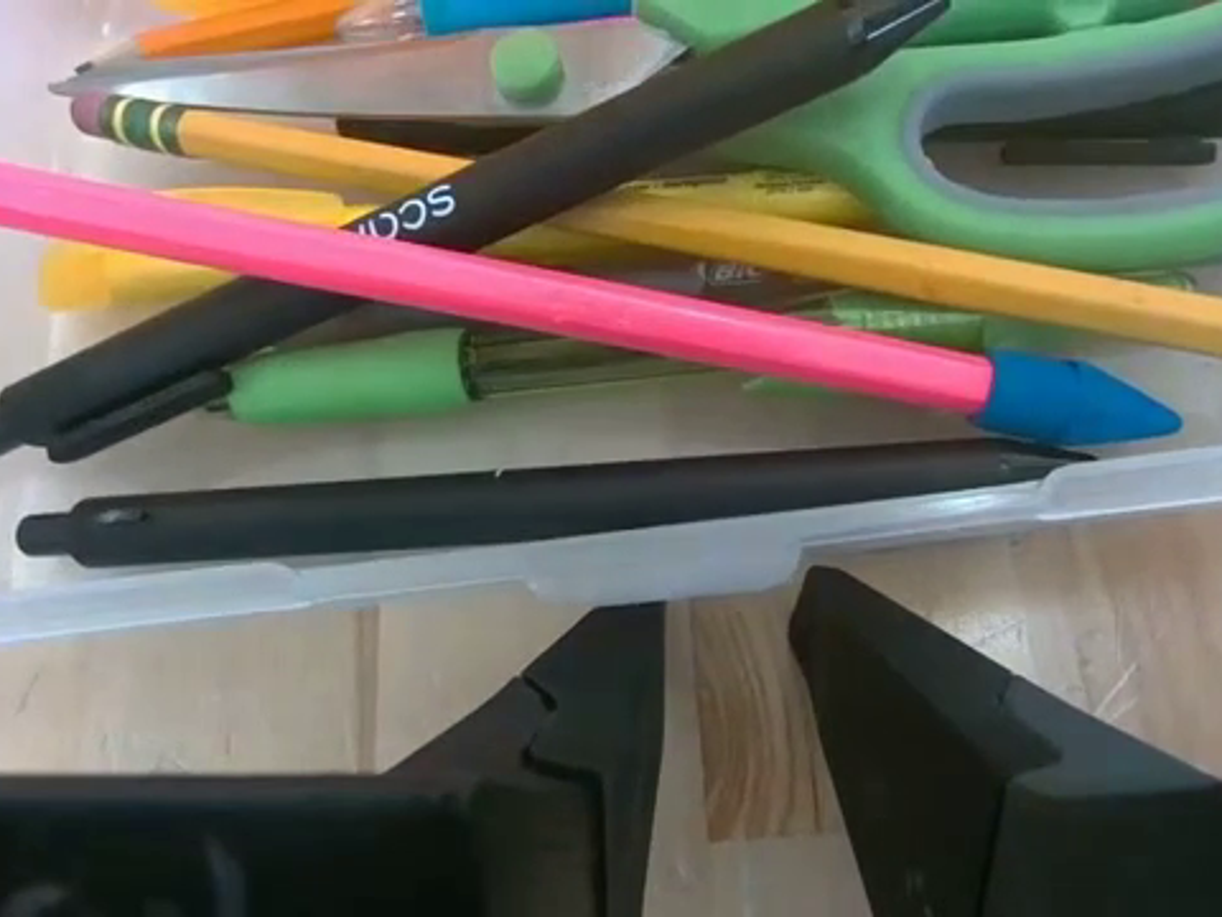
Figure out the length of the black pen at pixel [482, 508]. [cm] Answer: Approximately 12.9 cm.
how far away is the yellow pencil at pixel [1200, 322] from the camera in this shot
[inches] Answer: Approximately 3.4 in.
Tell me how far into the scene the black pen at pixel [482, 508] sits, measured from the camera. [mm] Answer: Approximately 100 mm.
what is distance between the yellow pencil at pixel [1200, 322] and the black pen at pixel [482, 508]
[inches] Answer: Approximately 3.2 in.
